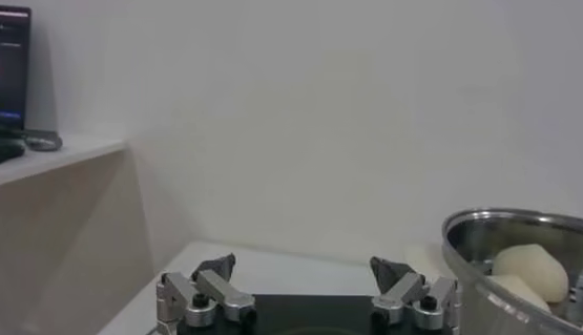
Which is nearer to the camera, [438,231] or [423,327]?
[423,327]

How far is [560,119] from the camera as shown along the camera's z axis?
59.0 cm

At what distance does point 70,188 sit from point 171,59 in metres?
0.406

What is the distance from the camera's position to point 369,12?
2.012 ft

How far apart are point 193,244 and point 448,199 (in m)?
0.527

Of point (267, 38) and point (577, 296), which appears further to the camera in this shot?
point (267, 38)

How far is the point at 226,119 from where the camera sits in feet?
2.324

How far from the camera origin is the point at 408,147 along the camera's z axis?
2.148 feet

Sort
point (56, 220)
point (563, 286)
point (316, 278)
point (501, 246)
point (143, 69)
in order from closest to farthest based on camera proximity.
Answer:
point (563, 286)
point (501, 246)
point (316, 278)
point (143, 69)
point (56, 220)

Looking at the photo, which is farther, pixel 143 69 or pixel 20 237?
pixel 20 237

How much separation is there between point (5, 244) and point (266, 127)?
77.6cm

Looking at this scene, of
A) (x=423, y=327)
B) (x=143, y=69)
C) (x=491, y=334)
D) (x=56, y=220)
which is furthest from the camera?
(x=56, y=220)

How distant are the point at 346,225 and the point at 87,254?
25.39 inches

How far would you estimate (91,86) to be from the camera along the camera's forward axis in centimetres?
74.9

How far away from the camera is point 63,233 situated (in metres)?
0.849

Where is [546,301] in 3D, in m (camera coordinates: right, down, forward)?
(0.277, 0.145, 0.366)

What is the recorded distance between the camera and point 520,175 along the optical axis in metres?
0.624

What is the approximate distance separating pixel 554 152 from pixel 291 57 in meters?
0.499

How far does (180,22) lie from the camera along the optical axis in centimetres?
68.0

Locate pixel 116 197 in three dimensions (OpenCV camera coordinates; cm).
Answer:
(-40.8, 7.1, 79.8)

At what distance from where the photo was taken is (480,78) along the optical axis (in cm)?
60.4

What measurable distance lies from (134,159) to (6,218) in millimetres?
420

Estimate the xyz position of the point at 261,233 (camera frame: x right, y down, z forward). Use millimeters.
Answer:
(-66, 144, 749)
